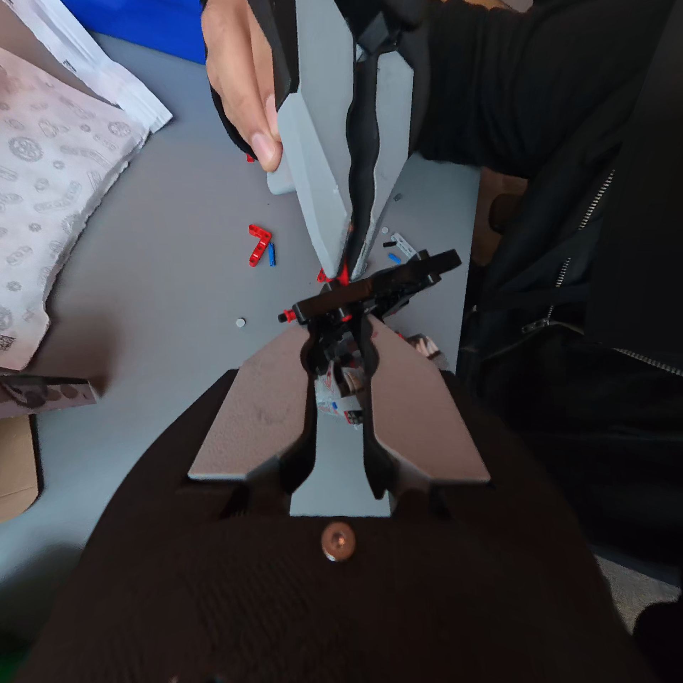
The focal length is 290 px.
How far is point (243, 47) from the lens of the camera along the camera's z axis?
125 millimetres

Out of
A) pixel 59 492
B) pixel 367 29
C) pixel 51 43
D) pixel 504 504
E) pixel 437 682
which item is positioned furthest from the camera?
pixel 51 43

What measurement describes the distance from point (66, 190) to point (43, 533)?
27.2cm

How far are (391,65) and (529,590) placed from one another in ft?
0.58

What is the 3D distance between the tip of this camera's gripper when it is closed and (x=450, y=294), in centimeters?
25.0

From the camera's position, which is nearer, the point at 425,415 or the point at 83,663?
the point at 83,663

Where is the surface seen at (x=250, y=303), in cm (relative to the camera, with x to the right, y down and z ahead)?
(-9.0, -3.8, 28.6)

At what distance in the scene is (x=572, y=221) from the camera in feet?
0.95

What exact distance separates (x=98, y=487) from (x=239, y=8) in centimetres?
31.2

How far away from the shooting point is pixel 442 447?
0.07 metres

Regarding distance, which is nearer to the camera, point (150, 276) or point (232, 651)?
point (232, 651)

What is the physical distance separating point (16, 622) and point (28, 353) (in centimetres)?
18.8

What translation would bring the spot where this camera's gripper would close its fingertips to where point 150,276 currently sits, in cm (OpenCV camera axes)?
(-17.6, -4.5, 11.2)

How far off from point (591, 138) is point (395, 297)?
0.999ft

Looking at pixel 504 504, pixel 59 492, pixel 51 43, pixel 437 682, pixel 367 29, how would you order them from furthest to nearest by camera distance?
1. pixel 51 43
2. pixel 59 492
3. pixel 367 29
4. pixel 504 504
5. pixel 437 682

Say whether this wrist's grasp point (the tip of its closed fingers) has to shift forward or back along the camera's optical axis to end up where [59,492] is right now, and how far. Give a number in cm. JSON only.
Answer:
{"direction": "forward", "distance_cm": 6.5}

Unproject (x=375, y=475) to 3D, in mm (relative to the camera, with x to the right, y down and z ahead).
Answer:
(9, 35, 76)

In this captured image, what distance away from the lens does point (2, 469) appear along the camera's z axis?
208 millimetres

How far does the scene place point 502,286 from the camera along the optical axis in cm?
33.7

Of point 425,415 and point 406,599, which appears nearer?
point 406,599

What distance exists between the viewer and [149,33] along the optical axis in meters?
0.29

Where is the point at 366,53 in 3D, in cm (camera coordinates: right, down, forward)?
(1.2, -13.5, 13.4)

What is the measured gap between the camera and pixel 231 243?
0.29 m

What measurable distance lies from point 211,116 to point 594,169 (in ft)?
1.30

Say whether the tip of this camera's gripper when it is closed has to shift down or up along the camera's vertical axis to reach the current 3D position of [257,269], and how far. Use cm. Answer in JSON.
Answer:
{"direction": "up", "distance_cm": 5.9}

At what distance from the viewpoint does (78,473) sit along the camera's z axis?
0.730ft

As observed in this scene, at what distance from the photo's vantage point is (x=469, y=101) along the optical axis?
0.32 metres
